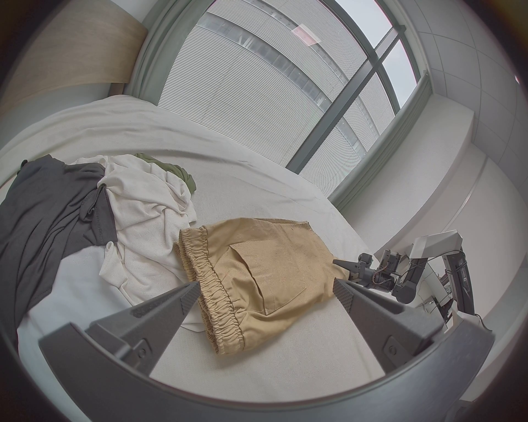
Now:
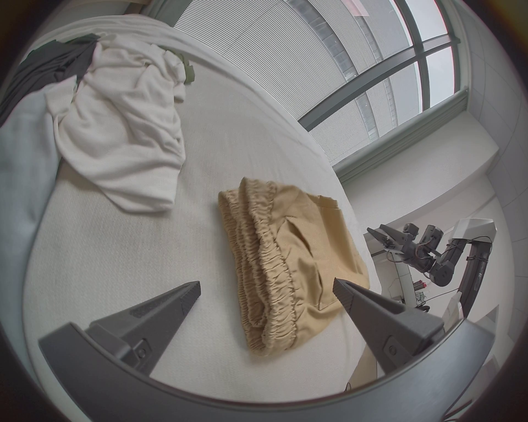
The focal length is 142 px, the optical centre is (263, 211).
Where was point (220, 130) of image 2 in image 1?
hidden
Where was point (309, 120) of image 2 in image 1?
[301, 157]
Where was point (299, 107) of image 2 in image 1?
[288, 148]
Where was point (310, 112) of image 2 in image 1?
[300, 150]
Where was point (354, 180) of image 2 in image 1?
[353, 202]
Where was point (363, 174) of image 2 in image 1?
[362, 192]
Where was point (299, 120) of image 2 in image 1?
[290, 160]
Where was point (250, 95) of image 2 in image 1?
[244, 166]
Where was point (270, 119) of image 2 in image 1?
[265, 185]
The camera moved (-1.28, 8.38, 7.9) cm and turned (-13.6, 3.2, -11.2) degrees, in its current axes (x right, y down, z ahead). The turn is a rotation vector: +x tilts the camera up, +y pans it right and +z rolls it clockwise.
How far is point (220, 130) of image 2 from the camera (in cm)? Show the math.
Same point in image 1: hidden, so can't triangulate
Estimated depth ~ 20.1 cm
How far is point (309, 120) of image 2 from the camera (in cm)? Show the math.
Same point in image 1: (301, 157)
Lens distortion: too large to triangulate
Estimated depth ~ 116.6 cm
